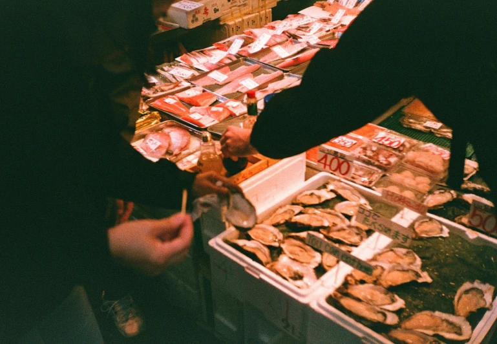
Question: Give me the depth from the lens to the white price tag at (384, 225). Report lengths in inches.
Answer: roughly 44.7 in

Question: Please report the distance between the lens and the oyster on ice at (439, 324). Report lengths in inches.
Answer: roughly 42.2 in

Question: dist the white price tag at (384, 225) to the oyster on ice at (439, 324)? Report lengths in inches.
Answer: roughly 8.4 in

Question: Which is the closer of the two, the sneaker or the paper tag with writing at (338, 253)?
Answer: the paper tag with writing

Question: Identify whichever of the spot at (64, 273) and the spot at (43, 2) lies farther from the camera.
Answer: the spot at (64, 273)

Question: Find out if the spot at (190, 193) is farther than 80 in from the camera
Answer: no

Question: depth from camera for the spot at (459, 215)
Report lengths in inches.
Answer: roughly 52.1 in

